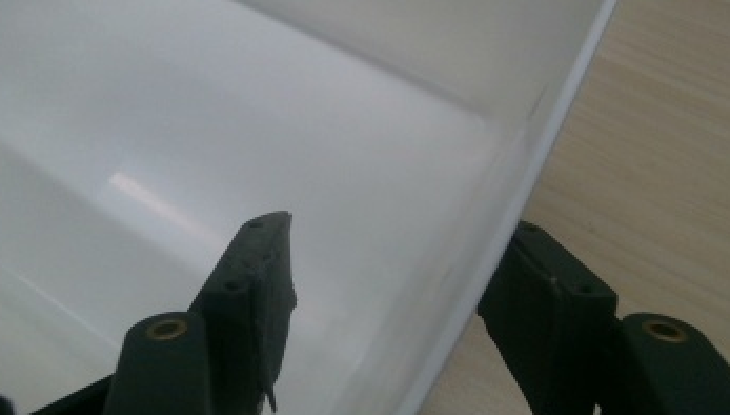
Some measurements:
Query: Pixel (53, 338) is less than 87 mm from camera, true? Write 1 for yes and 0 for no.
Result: 0
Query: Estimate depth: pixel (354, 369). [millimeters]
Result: 152 mm.
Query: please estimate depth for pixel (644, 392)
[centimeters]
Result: 5.9 cm.
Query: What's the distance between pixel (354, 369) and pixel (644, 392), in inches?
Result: 4.1 in.
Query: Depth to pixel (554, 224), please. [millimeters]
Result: 196 mm.
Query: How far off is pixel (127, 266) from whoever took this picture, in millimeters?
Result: 167 mm.
